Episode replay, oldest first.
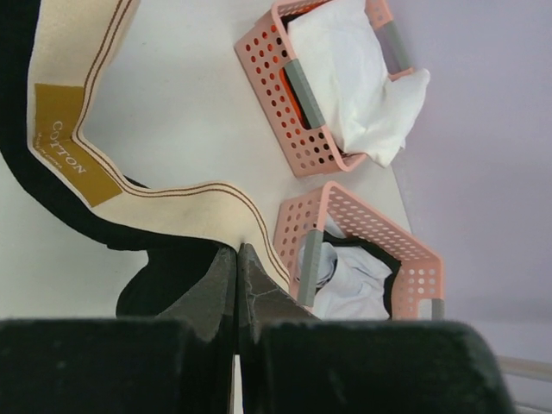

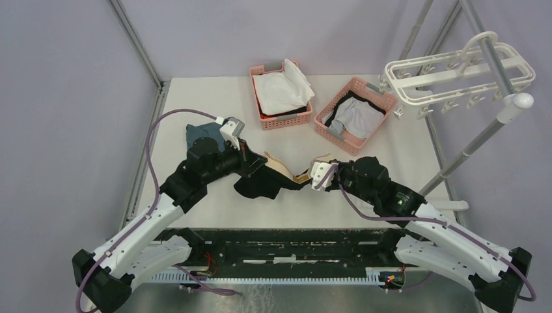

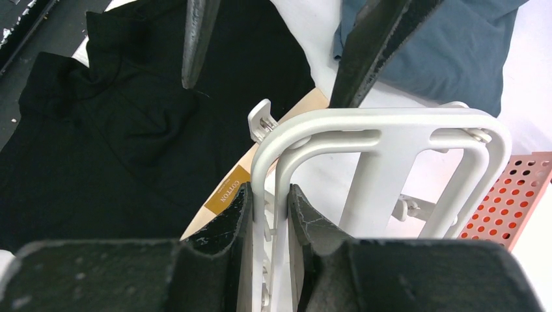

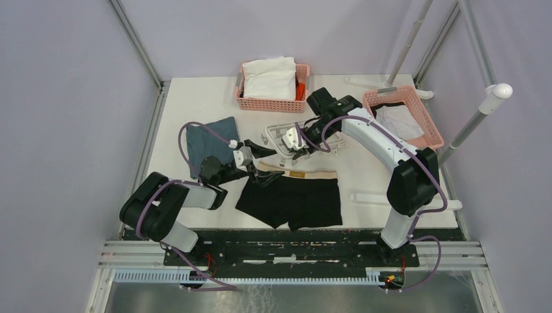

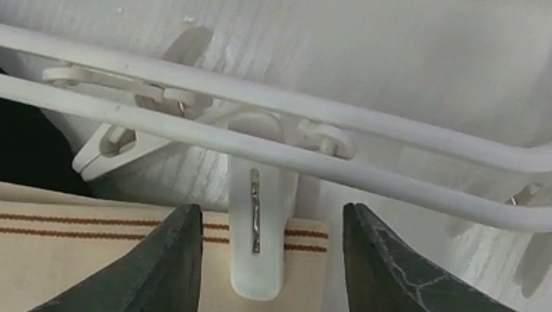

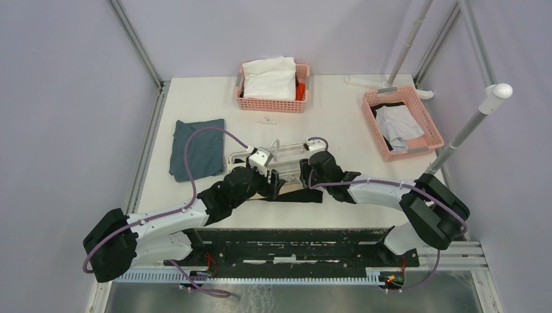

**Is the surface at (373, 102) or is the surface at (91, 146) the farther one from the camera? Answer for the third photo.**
surface at (373, 102)

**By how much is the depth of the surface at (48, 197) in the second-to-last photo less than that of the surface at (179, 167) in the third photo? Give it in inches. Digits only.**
4.6

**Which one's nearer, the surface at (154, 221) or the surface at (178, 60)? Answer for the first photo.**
surface at (154, 221)

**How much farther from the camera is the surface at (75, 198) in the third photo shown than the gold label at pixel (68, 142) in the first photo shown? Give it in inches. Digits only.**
4.4

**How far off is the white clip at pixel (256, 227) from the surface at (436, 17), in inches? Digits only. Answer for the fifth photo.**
3.0

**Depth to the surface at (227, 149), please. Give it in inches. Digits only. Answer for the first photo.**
17.0

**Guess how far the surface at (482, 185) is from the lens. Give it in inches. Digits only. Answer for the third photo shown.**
6.1

